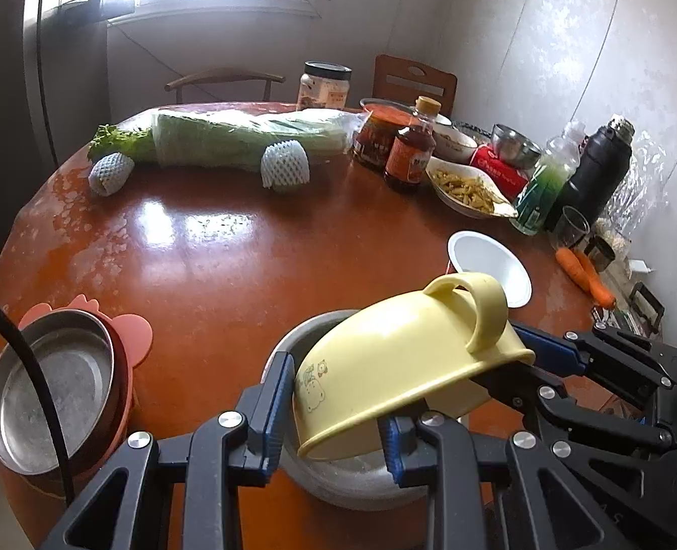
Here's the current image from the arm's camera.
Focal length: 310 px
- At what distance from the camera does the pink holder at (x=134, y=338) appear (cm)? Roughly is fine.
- 17 cm
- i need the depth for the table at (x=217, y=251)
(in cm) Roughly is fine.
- 31 cm
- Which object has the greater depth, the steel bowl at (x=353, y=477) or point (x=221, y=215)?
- Point (x=221, y=215)
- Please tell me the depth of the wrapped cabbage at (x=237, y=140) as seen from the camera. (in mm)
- 364 mm
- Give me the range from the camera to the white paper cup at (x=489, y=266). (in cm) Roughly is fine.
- 35 cm
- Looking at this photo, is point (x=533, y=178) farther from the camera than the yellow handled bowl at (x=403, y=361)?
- Yes
